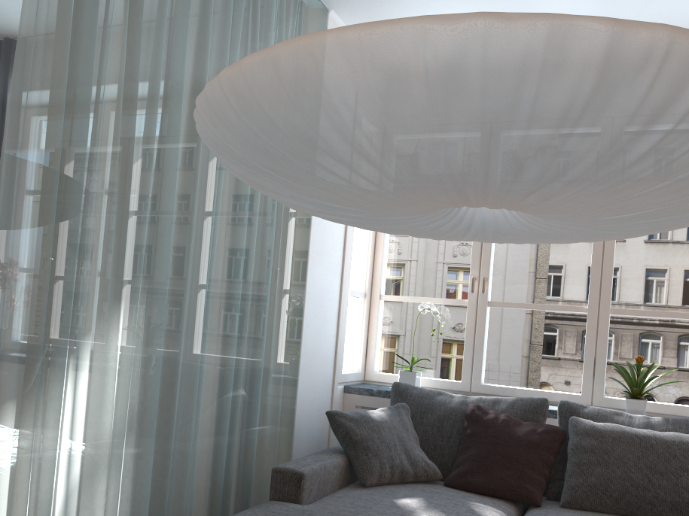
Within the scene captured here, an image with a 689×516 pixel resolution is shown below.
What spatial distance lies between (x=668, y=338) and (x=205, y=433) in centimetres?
5664

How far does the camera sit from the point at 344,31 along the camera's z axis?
3.64 feet

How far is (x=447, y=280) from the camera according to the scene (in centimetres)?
6247

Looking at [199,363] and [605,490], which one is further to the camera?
[605,490]

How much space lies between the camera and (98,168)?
2071 millimetres

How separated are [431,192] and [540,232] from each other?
20.5 inches

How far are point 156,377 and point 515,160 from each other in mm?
1599

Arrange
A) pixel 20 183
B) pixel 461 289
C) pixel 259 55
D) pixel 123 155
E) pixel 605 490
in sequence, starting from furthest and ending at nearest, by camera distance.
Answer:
pixel 461 289 → pixel 605 490 → pixel 123 155 → pixel 20 183 → pixel 259 55

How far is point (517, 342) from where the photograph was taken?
58.3m

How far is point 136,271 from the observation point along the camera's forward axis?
7.33ft

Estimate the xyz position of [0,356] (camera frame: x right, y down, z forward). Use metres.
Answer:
(-0.91, 0.26, 1.74)

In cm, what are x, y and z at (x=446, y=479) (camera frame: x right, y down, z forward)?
(48, 105, 309)

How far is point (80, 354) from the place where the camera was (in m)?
2.01

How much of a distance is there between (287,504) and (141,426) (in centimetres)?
69

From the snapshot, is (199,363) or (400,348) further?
(400,348)

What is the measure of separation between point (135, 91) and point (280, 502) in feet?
5.31

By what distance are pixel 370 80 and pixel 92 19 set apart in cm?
129

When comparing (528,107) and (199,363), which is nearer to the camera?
(528,107)

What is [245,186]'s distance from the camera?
9.40 ft

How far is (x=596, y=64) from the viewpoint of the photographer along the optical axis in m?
1.03

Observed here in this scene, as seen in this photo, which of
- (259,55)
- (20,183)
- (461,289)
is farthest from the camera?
(461,289)

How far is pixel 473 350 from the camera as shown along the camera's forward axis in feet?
13.1

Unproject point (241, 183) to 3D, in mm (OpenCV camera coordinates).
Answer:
(-432, -308, 2830)
